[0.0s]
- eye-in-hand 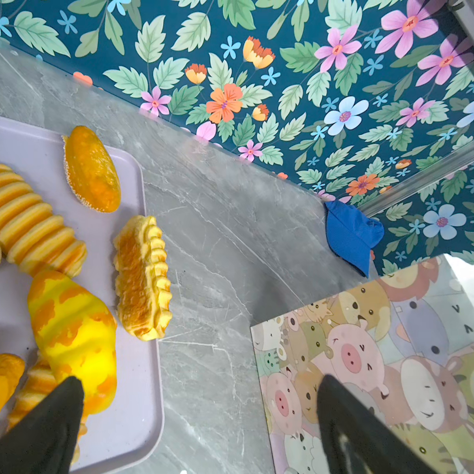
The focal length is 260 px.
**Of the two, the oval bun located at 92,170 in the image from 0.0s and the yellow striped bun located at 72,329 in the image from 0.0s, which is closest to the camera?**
The yellow striped bun

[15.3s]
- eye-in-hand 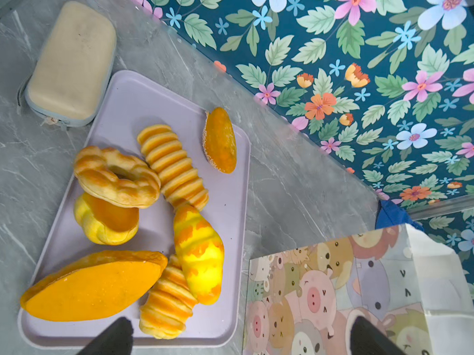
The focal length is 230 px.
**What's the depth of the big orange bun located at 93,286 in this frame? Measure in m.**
0.243 metres

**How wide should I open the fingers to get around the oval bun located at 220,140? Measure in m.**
0.057 metres

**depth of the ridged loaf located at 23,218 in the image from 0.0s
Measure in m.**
0.272 metres

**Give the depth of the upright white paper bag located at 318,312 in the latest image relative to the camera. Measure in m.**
0.262 metres

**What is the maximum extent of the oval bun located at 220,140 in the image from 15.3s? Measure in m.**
0.109 metres

